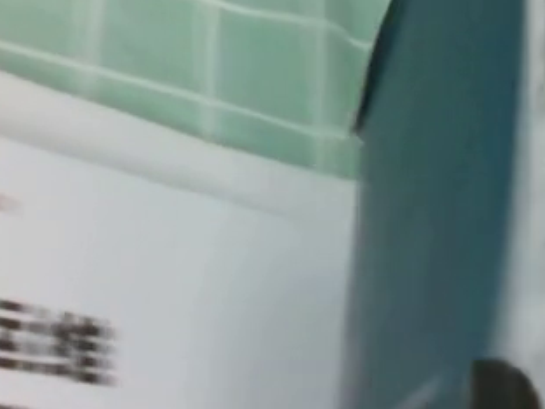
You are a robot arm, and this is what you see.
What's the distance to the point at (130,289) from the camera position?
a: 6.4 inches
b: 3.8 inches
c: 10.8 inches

c

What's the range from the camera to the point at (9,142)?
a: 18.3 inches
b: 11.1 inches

b

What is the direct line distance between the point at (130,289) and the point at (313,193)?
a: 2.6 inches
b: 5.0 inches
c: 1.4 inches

a

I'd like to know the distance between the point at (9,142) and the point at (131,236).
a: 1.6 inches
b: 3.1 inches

a

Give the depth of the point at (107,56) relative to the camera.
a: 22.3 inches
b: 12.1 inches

b

